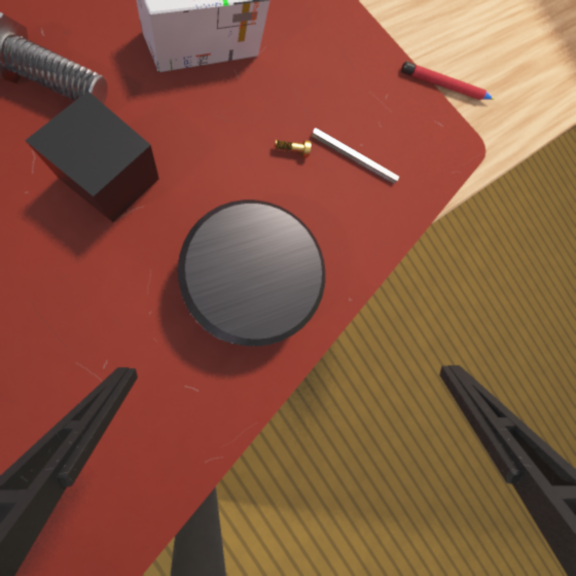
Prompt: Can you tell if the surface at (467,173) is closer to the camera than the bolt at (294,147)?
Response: No

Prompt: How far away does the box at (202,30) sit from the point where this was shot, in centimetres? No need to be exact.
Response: Around 21 centimetres

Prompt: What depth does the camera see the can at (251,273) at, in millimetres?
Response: Around 186 millimetres

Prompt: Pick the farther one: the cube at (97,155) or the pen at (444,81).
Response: The pen

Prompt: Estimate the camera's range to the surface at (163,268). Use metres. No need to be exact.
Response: Around 0.21 metres

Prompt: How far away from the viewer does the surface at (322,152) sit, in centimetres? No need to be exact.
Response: Around 25 centimetres

